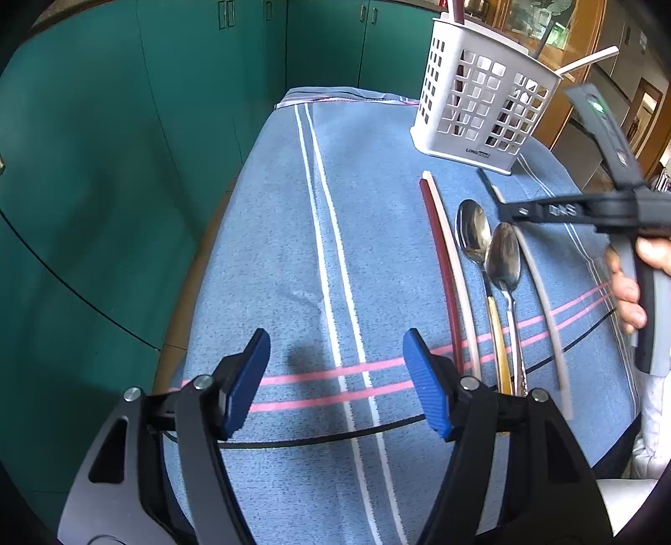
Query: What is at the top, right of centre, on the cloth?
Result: A white slotted basket
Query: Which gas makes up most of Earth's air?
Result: Nitrogen
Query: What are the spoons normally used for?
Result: Eating or stirring food
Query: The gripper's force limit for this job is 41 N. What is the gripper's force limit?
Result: The gripper's force limit is 41 N.
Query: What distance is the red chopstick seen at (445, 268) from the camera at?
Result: Approx. 17.5 centimeters
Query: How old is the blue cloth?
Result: I can't tell the cloth's age from the photo.
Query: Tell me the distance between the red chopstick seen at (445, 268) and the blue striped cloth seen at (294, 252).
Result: Approx. 10.8 centimeters
